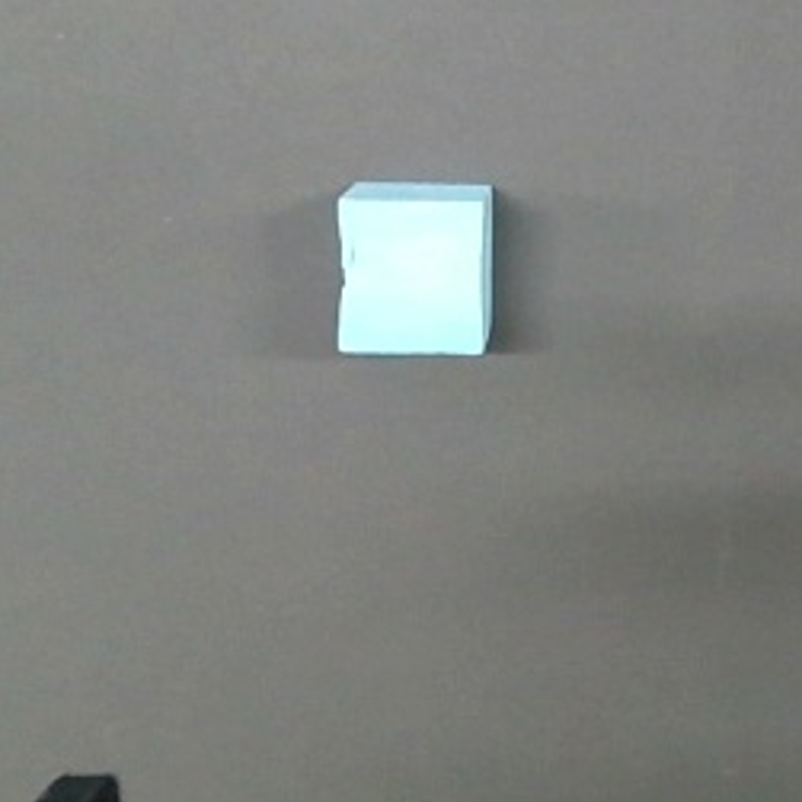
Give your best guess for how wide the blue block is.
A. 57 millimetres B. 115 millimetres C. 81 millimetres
A

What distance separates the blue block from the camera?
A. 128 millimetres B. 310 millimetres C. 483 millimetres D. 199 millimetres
C

